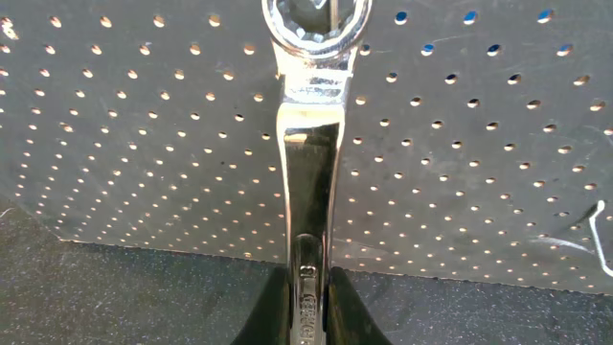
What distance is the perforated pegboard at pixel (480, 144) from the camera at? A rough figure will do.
0.16 metres
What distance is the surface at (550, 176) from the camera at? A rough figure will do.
0.17 metres
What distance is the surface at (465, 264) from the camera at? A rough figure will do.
0.25 metres
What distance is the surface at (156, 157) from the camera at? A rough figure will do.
0.20 metres
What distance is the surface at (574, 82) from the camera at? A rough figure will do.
0.13 metres
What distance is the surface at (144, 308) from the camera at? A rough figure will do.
0.28 metres
